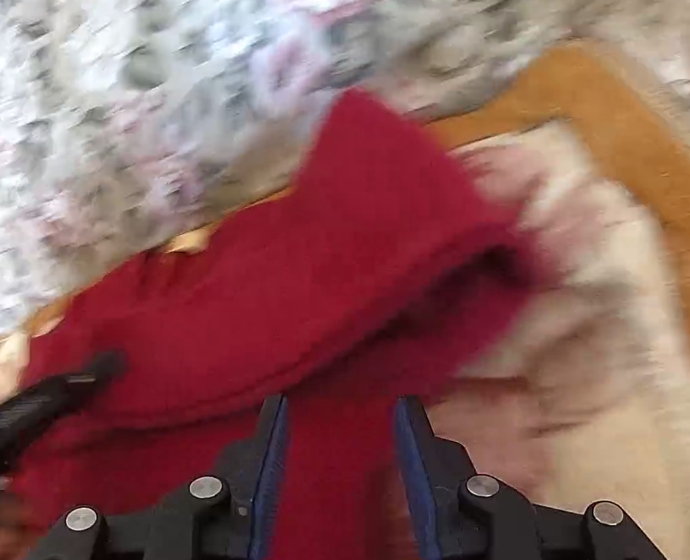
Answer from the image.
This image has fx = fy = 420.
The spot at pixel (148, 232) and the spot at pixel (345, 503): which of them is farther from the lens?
spot at pixel (148, 232)
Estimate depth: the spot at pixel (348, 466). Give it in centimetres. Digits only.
17.5
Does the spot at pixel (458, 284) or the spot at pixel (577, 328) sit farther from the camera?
spot at pixel (458, 284)
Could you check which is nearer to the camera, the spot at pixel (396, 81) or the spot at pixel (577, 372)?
spot at pixel (577, 372)
